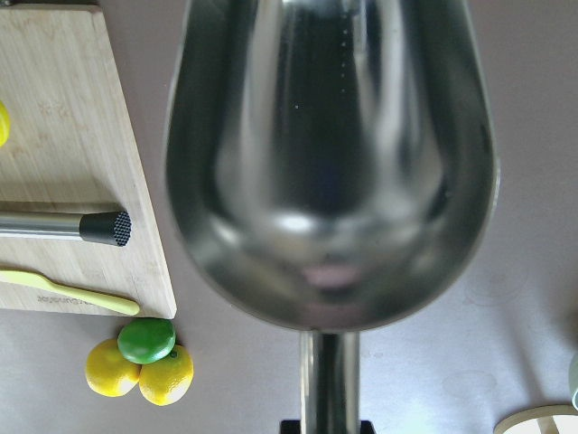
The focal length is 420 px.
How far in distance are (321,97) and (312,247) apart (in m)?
0.046

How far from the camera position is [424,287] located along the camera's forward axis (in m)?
0.154

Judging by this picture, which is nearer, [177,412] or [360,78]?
[360,78]

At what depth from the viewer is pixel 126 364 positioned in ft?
1.651

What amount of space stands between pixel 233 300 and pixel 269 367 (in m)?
0.459

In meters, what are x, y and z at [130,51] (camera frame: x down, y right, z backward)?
(-0.121, -0.118, -0.309)

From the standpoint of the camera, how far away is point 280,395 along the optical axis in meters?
0.606

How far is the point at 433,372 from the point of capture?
21.45 inches

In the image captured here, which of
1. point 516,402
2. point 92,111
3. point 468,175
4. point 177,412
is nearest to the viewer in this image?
point 468,175

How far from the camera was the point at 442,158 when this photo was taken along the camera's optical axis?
0.483 ft

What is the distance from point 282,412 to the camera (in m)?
0.636

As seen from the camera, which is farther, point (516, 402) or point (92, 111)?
point (516, 402)

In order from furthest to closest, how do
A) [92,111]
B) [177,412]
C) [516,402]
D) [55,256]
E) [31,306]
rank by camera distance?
[177,412] → [516,402] → [31,306] → [55,256] → [92,111]

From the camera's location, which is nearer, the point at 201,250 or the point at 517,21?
the point at 201,250

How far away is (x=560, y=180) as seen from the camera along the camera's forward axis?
1.159 feet

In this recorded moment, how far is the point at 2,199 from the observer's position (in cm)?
38.6

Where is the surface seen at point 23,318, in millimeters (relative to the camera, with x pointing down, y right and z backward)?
(130, -337, -527)

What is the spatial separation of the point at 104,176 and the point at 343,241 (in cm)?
29.9

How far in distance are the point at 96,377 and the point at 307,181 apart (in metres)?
0.484

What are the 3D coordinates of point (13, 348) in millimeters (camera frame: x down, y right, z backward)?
(183, -382, -573)

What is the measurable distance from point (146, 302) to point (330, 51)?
40.5 cm

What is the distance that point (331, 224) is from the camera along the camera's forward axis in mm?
126

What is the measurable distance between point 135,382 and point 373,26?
0.520 meters
